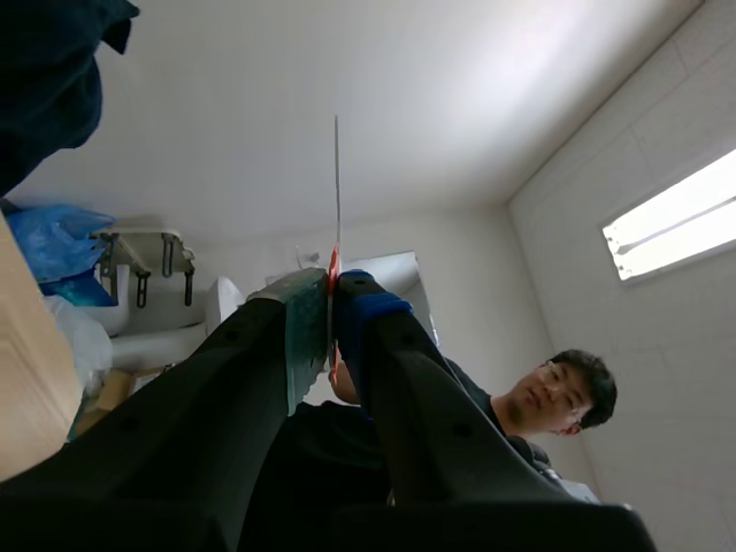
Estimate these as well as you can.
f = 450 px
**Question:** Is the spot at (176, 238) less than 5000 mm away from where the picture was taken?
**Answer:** Yes.

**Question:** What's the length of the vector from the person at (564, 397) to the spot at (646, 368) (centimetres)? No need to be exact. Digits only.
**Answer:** 125

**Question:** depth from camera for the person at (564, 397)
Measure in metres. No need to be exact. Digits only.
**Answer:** 0.98

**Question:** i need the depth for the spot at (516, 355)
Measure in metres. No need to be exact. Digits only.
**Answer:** 2.66

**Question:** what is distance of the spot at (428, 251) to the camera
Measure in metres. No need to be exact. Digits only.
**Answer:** 2.75

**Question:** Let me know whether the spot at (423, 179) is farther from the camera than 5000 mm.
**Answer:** No.

